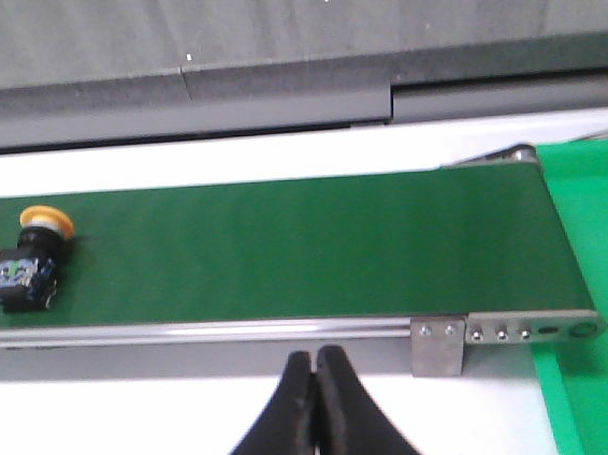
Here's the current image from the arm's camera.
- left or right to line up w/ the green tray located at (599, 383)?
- The green tray located at (599, 383)? right.
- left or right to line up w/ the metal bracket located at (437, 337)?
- The metal bracket located at (437, 337)? right.
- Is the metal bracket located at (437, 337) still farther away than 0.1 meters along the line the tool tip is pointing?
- Yep
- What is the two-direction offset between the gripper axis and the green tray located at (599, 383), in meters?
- The sideways and vertical offset from the gripper's axis to the green tray located at (599, 383) is 0.184 meters right and 0.133 meters down.
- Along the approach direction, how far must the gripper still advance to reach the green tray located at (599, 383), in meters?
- That'd be 0.189 meters.
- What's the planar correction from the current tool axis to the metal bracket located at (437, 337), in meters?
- It's 0.077 meters right and 0.099 meters down in the gripper's frame.
